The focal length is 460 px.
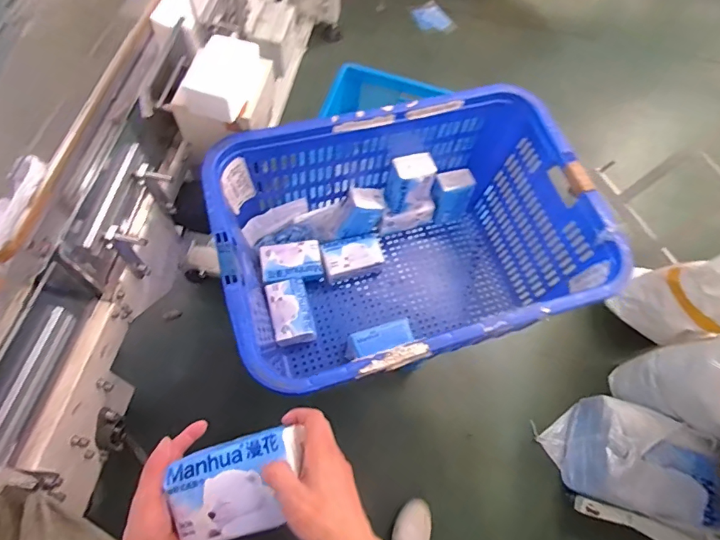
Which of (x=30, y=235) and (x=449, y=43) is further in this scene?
(x=449, y=43)

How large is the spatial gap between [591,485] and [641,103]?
1833 mm

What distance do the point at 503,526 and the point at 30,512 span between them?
120.2cm

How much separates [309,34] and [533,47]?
113.8 cm

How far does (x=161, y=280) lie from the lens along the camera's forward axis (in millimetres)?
969

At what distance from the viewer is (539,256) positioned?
1.051 meters

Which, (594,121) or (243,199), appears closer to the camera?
(243,199)

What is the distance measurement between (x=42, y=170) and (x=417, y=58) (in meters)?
2.116

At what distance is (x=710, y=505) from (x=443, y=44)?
2253mm

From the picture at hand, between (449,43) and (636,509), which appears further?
(449,43)

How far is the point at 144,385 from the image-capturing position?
1619mm

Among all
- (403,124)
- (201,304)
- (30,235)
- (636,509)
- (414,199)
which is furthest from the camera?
(201,304)

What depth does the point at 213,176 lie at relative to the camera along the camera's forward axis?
842 millimetres

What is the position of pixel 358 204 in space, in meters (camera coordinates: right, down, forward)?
(-0.003, -0.152, 1.069)

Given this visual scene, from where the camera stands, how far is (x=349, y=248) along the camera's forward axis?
43.54 inches

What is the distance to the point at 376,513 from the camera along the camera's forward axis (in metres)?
1.376

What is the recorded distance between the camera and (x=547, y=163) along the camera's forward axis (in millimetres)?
973

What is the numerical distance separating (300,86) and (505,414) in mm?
1816

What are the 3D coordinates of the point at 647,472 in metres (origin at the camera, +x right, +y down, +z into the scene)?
(0.795, 0.560, 1.273)

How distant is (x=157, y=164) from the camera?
915 millimetres

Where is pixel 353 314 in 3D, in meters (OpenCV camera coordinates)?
(-0.017, 0.107, 1.114)

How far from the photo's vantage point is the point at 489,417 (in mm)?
1450

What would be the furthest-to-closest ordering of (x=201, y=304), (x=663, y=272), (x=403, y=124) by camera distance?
(x=201, y=304) → (x=663, y=272) → (x=403, y=124)
